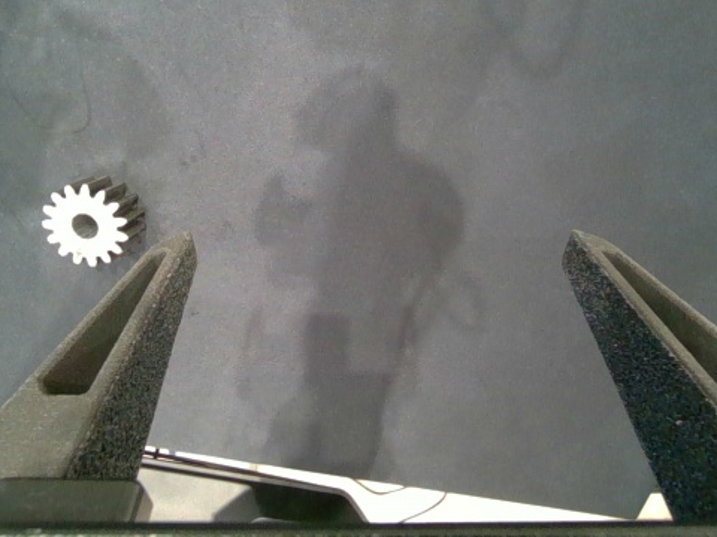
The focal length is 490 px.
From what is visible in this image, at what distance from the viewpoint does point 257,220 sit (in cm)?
30.9

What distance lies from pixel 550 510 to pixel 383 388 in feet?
0.605

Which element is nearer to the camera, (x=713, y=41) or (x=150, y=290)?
(x=150, y=290)

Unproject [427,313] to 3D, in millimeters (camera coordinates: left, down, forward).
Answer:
(-47, 31, 336)

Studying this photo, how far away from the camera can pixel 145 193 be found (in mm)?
300

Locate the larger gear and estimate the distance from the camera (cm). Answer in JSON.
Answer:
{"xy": [87, 224], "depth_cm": 28.6}

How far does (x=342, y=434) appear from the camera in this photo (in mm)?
369

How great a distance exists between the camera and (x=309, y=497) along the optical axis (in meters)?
0.435

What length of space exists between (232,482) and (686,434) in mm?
421

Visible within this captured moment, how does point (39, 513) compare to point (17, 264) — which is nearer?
point (39, 513)

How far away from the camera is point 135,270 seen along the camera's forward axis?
0.105 meters

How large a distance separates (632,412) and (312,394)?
0.916 ft

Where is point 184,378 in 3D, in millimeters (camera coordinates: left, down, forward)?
(127, 80, 347)

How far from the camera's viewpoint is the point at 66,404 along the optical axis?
72 mm

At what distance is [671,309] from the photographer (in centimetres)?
9.8

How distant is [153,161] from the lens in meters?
0.294

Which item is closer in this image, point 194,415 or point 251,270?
point 251,270

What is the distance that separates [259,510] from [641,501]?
1.051 ft
